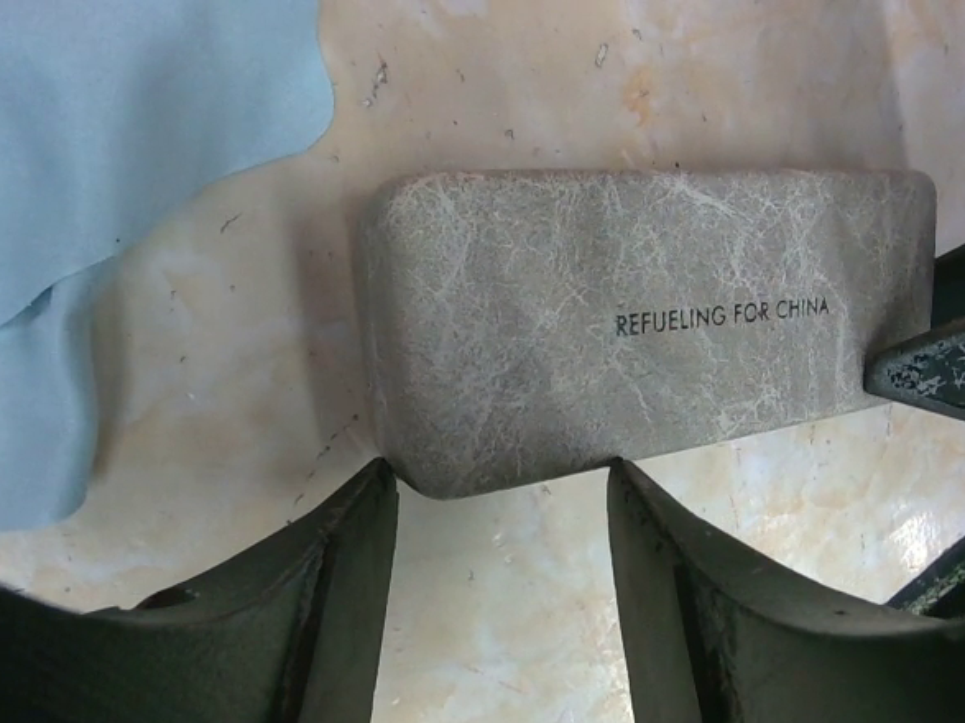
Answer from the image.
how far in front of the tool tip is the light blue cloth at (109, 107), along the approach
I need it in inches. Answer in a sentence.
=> The approach-axis offset between the TCP and the light blue cloth at (109, 107) is 0.9 inches.
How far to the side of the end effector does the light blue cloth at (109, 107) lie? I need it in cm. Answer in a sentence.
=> Measured left/right from the fingertips, the light blue cloth at (109, 107) sits 6.7 centimetres left.
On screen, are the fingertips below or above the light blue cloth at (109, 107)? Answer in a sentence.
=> The fingertips appear below the light blue cloth at (109, 107) in the image.
